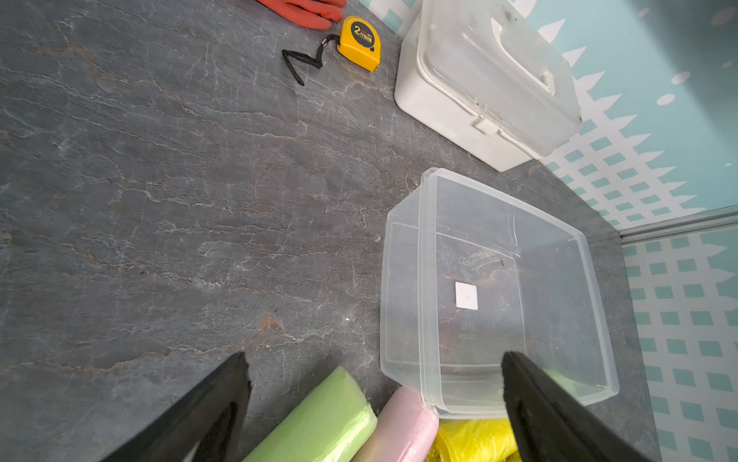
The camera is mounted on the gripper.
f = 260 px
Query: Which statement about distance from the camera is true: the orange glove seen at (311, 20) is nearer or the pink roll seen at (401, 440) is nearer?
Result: The pink roll is nearer
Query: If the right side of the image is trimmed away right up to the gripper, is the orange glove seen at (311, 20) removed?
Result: No
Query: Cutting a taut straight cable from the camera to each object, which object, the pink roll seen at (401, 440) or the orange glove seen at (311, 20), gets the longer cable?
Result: The orange glove
